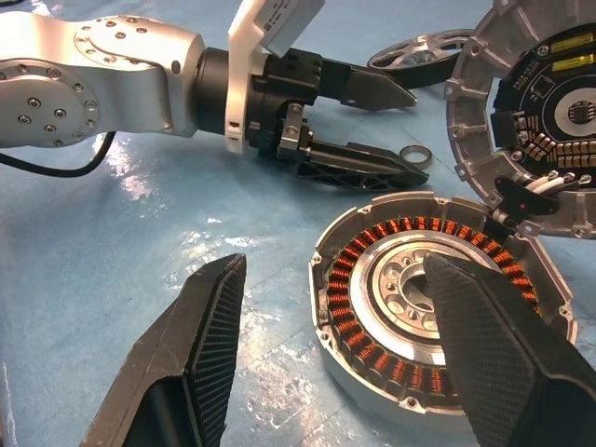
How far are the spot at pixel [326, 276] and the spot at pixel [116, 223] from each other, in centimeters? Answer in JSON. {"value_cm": 14.3}
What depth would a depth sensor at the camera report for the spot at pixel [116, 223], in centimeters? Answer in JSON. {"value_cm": 23.0}
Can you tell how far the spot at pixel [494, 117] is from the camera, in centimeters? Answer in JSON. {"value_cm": 14.4}
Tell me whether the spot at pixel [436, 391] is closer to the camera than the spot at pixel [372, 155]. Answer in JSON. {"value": true}
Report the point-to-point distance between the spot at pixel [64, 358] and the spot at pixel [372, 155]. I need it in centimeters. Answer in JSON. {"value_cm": 18.7}
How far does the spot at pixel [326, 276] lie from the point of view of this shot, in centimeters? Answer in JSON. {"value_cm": 16.5}
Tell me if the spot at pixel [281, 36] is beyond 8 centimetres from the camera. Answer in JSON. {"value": true}
